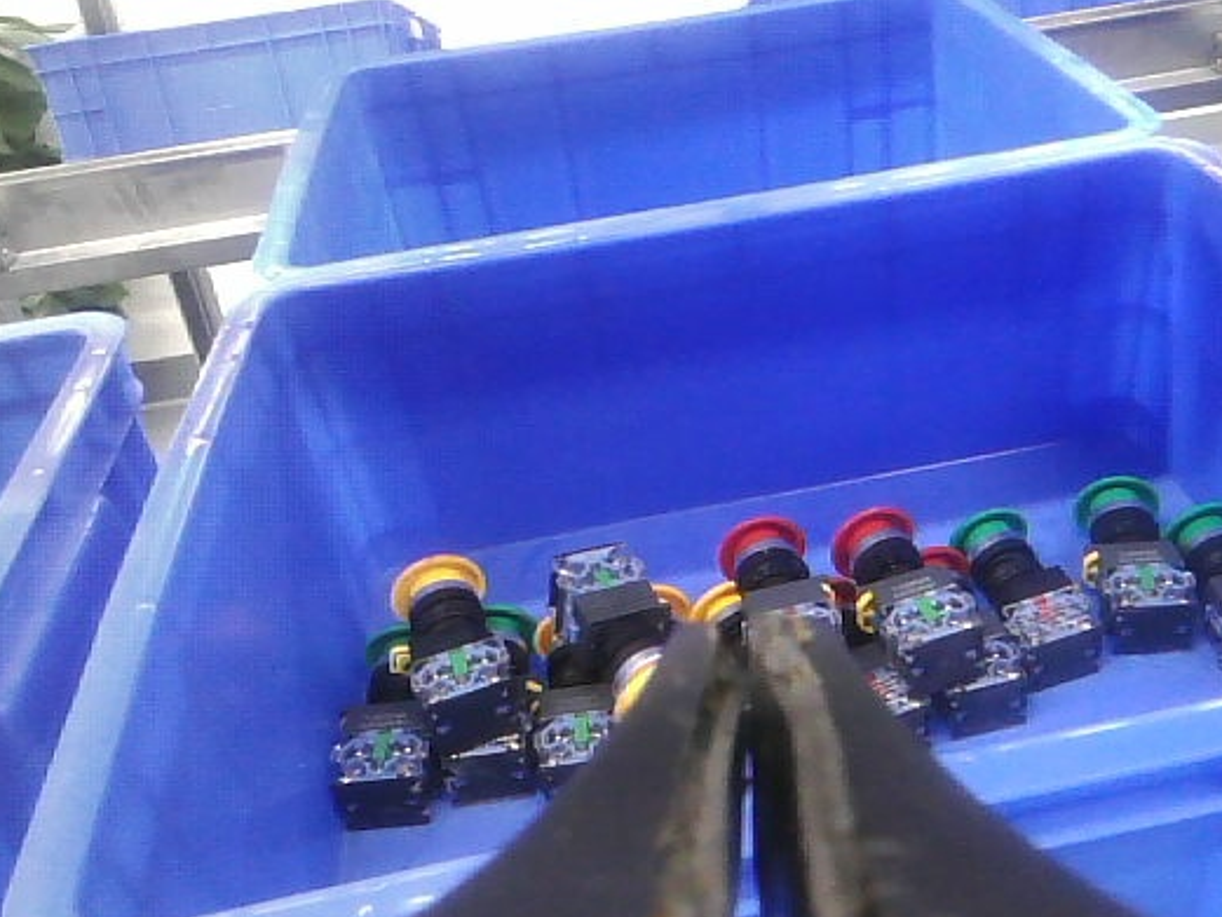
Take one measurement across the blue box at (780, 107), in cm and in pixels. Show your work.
Actual span ≈ 43.2 cm
Edge pixels: (282, 176), (1086, 65)
Span in the image = √((1086 − 282)² + (176 − 65)²) = 812 px
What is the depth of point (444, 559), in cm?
47.6
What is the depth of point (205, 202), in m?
1.108
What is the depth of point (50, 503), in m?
0.386
